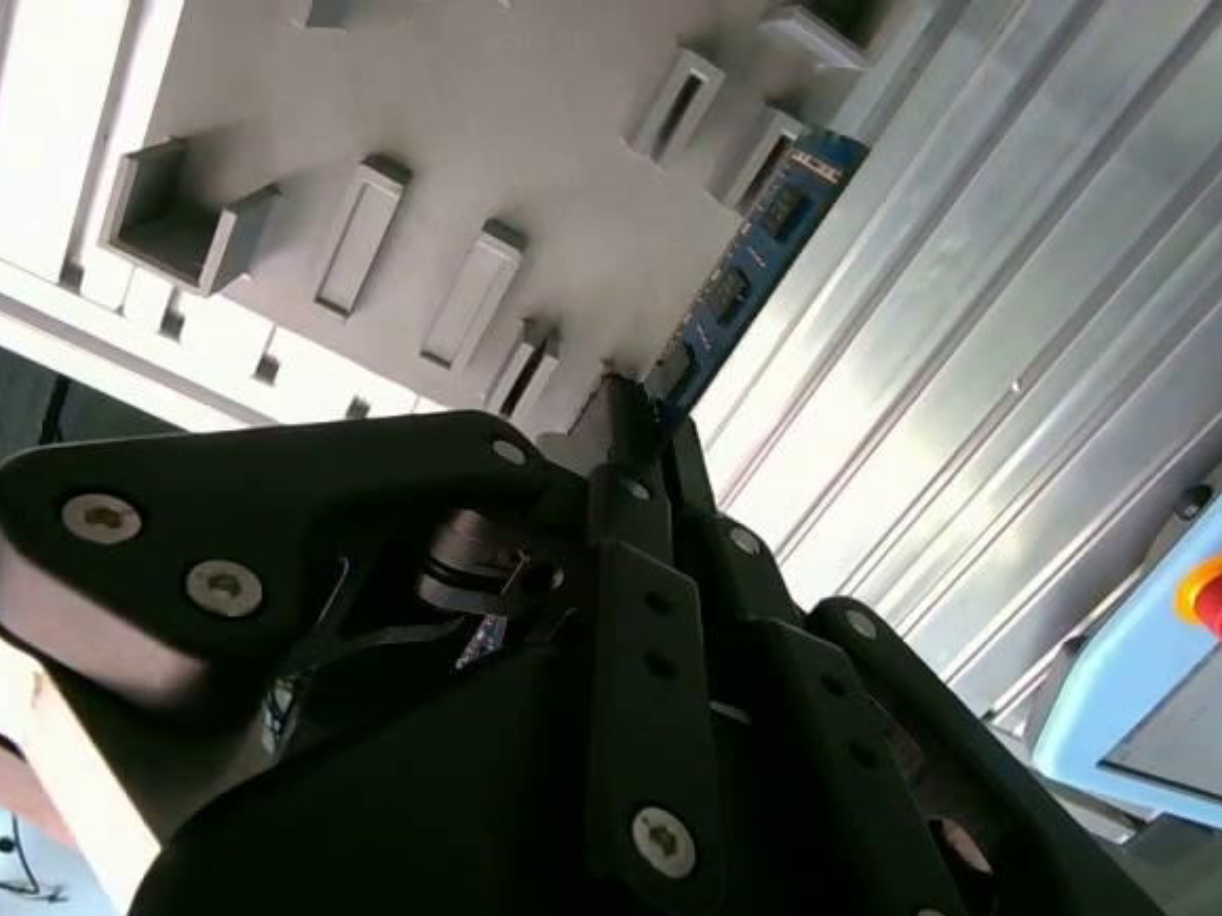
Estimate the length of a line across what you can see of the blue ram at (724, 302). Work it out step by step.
Real size ≈ 5.4 cm
Opposite edges: (658, 399), (838, 136)
Size in the image = √((838 − 658)² + (399 − 136)²) = 319 px
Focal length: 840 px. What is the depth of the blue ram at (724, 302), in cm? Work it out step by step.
Depth = focal length × real size / size in the image = 840 × 5.4 / 319 = 14.2 cm
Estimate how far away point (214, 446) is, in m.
0.090
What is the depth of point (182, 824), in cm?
6.6
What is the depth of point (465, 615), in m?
0.117
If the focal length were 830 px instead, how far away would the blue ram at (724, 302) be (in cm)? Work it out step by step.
Depth = focal length × real size / size in the image = 830 × 5.4 / 319 = 14.1 cm
